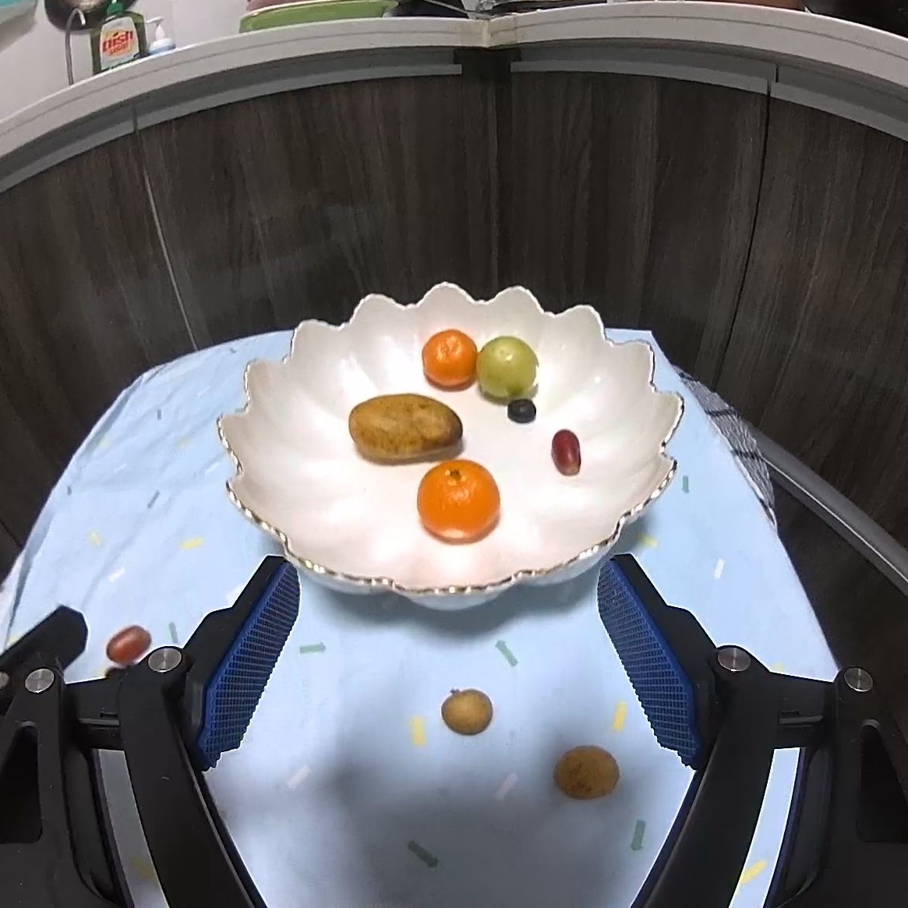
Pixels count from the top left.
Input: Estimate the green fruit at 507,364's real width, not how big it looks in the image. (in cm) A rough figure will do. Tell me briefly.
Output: In reality, the green fruit at 507,364 is 5 centimeters wide.
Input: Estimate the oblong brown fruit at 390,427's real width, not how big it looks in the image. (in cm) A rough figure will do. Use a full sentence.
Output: In reality, the oblong brown fruit at 390,427 is 5 centimeters wide.
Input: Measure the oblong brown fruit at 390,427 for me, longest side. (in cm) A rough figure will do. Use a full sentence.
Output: Measured along its longest side, the oblong brown fruit at 390,427 is about 7 centimeters.
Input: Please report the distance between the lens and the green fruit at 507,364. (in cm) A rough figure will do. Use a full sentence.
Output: In this image, the depth of the green fruit at 507,364 is roughly 35 centimeters.
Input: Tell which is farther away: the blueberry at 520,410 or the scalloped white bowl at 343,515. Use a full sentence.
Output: In terms of distance to the camera, between the blueberry at 520,410 and the scalloped white bowl at 343,515 the larger belongs to the blueberry.
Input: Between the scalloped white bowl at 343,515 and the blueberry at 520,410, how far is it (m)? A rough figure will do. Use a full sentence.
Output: The actual distance between the blueberry at 520,410 and the scalloped white bowl at 343,515 is close to 0.15 meters.
